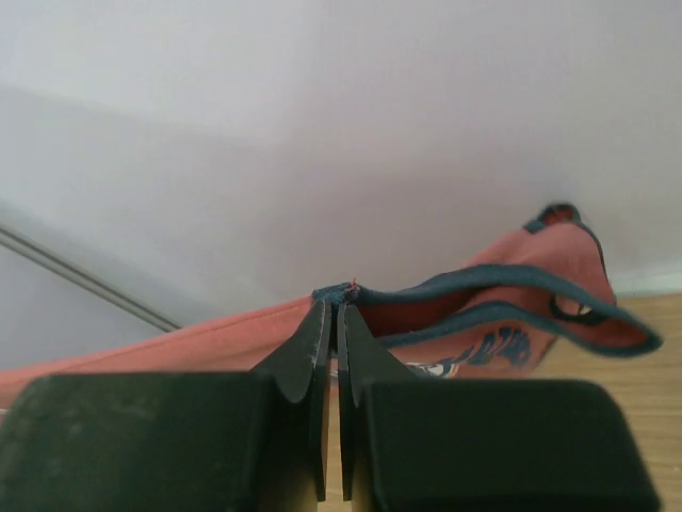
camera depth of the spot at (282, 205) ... 58 cm.
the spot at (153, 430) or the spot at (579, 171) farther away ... The spot at (579, 171).
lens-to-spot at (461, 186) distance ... 49 cm.
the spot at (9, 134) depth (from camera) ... 56 cm.
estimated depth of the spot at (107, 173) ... 59 cm.
